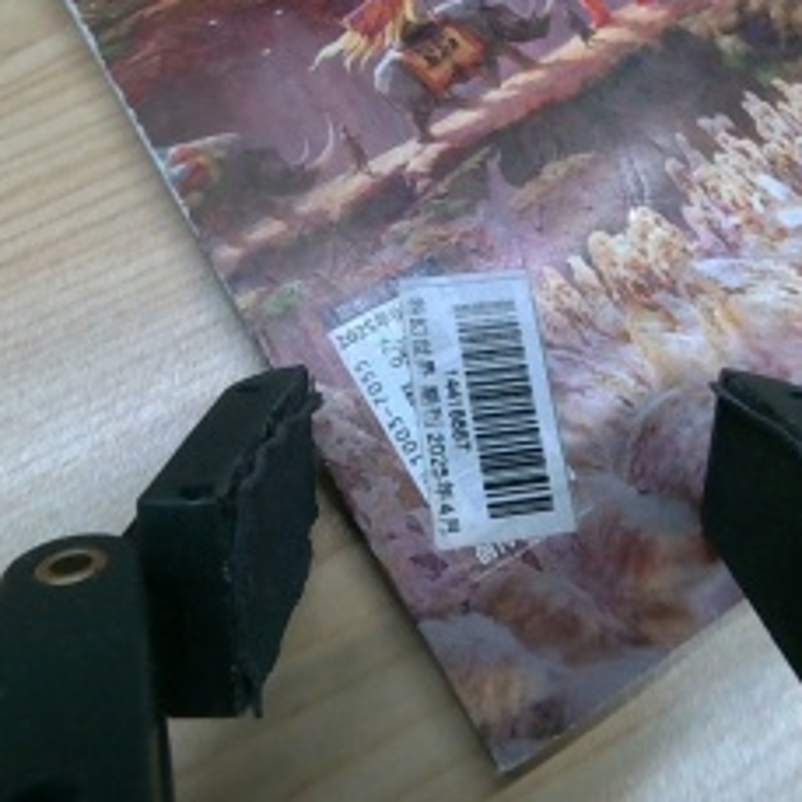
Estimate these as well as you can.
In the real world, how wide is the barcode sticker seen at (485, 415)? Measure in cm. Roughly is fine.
It's about 2 cm across.
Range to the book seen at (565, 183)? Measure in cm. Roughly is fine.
Depth: 12 cm.
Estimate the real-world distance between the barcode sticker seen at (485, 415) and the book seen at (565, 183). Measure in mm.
Around 42 mm, point to point.
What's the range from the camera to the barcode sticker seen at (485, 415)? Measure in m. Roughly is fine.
About 0.11 m.
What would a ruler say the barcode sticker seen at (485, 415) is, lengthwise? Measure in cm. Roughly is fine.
4 cm end to end.
